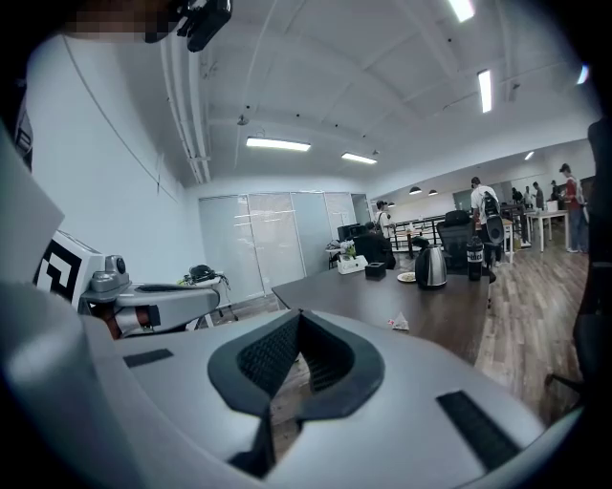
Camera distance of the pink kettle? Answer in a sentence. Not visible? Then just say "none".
none

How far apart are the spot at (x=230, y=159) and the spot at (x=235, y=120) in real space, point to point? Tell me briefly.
Looks like 1.02 m.

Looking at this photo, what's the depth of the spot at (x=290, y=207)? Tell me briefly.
Looks like 3.63 m.

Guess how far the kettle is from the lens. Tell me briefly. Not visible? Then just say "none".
Depth: 0.55 m.

